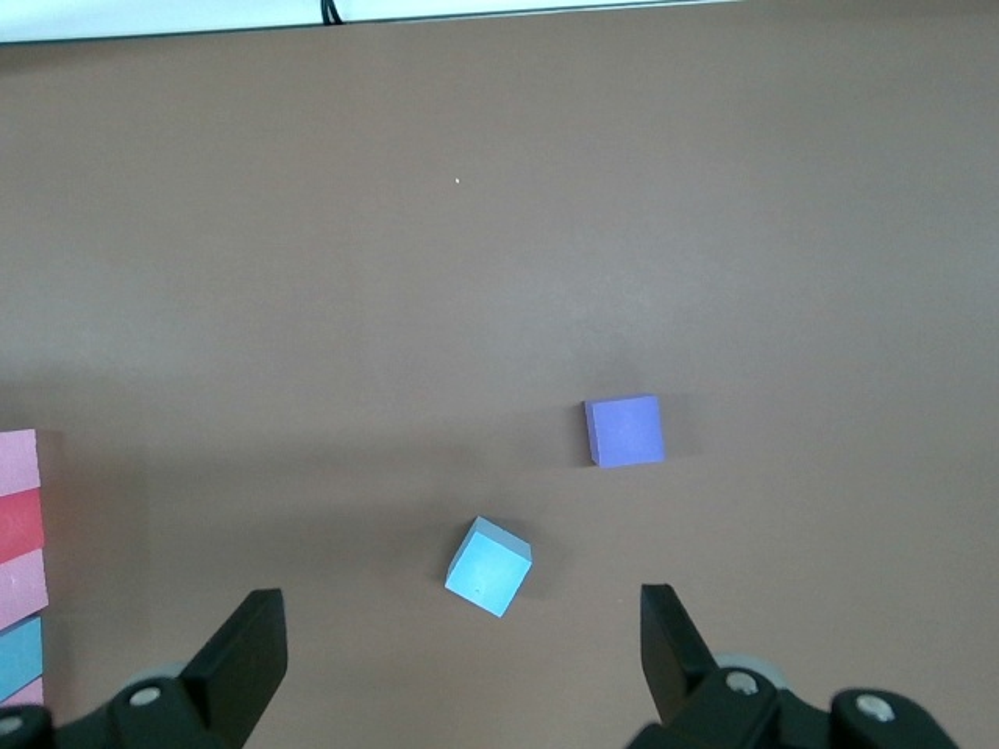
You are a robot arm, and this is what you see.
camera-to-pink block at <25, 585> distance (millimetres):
588
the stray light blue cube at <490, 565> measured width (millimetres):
64
